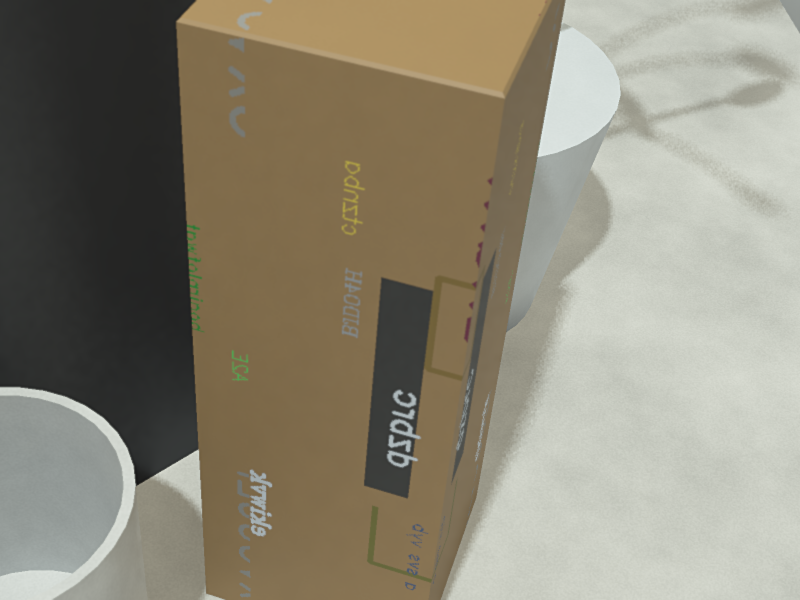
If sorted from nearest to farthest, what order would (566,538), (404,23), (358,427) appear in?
(404,23), (358,427), (566,538)

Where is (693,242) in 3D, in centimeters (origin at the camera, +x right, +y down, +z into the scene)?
(13.2, -2.6, 55.9)

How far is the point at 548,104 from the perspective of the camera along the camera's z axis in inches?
17.54

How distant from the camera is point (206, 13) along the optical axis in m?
0.266

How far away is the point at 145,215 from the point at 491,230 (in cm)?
12.4

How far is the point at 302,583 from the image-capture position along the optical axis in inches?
15.03

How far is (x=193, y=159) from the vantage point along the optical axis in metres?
0.287

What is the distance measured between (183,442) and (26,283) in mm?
112

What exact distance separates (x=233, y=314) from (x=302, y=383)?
26 mm

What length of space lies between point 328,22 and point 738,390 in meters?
0.285

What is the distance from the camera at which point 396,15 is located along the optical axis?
271mm

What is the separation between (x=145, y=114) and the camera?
1.126ft

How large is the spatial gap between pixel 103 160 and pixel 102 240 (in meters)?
0.027

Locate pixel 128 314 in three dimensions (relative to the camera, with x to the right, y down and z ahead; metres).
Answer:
(-0.083, 0.004, 0.383)

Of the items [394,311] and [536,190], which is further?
[536,190]

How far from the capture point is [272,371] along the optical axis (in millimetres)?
325

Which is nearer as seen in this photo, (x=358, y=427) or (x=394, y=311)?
(x=394, y=311)

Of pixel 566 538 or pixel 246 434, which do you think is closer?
pixel 246 434

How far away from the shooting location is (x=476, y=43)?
0.265 metres

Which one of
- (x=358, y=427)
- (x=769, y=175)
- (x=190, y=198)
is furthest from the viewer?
(x=769, y=175)

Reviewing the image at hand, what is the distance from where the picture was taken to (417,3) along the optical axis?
0.276m

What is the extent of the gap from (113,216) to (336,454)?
0.094 meters

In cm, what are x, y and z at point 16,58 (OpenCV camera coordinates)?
(-9.4, -5.9, 30.4)
